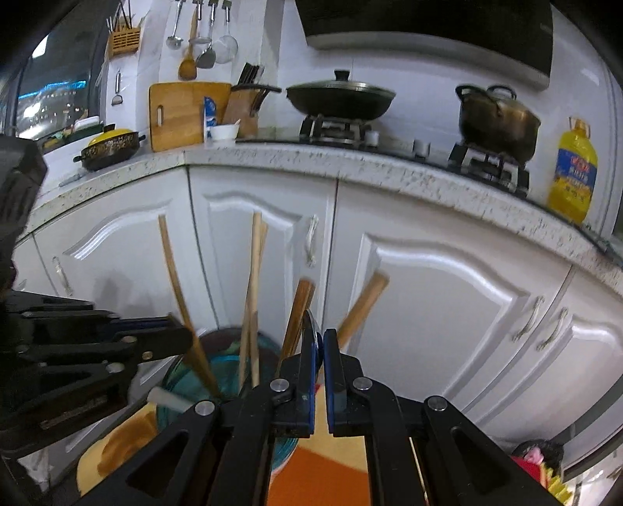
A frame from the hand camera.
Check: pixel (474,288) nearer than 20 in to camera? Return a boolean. True
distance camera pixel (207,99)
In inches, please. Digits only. 26.3
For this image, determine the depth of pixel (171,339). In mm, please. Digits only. 120
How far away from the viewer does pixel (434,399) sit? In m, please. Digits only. 0.068
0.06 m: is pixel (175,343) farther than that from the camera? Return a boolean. True
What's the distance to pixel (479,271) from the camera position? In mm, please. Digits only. 327
